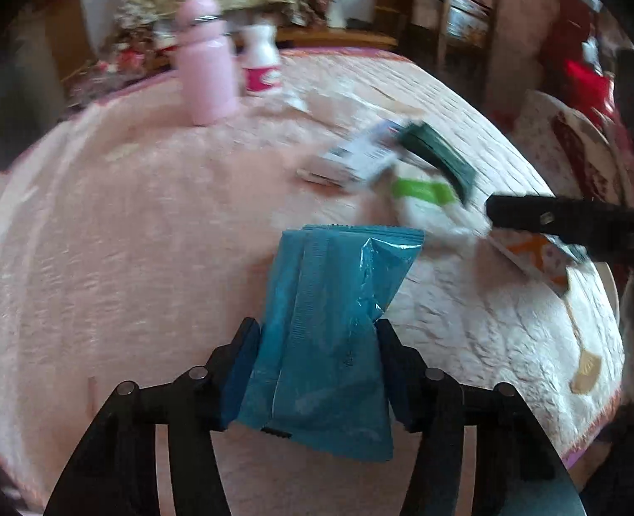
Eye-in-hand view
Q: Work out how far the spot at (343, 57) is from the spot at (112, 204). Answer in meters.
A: 0.542 m
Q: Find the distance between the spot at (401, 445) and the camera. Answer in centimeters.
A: 10.4 cm
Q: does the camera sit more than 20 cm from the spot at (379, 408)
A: No
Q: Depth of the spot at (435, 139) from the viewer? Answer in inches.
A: 7.6 in
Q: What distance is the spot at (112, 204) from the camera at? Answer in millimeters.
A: 194 mm
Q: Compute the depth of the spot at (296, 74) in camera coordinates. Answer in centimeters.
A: 36.3 cm
